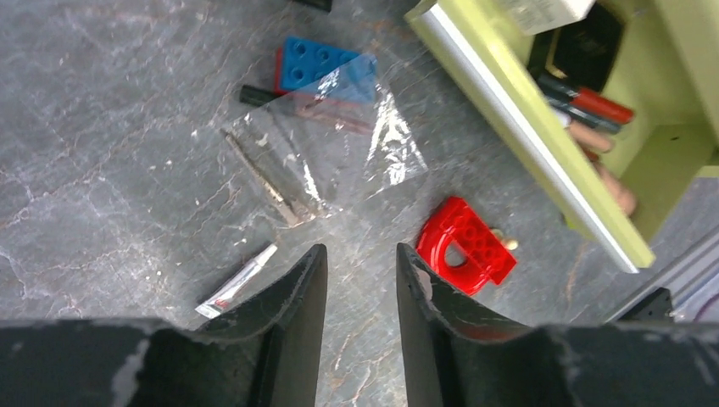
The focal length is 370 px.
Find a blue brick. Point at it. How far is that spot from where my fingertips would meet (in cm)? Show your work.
Where the fingertips would meet: pixel (360, 250), depth ~ 14.9 cm
Blue brick: pixel (313, 58), depth ~ 24.2 cm
Ahead = object depth - fingertip depth = 24.2 - 14.9 = 9.3 cm
Right of the fingertips ~ -3.2 cm
Down from the fingertips ~ -11.5 cm
Distance = sqrt(ahead**2 + right**2 + down**2) = sqrt(9.3**2 + (-3.2)**2 + (-11.5)**2) = 15.1 cm
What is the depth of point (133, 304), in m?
0.251
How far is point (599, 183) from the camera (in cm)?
23.1
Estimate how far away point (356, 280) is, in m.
0.318
